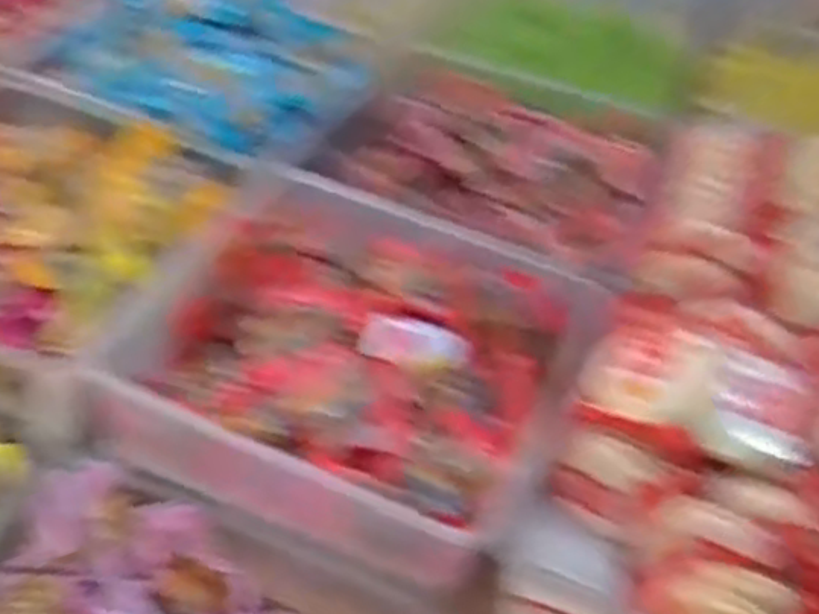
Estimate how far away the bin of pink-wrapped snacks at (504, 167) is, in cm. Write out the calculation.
Opposite edges: (354, 111), (640, 220)
True span ≈ 28.1 cm
Span in pixels = √((640 - 354)² + (220 - 111)²) = 306 px
Focal length ≈ 1000 px
Depth = focal length · true span / span in pixels = 1000 · 28.1 / 306 = 91.8 cm
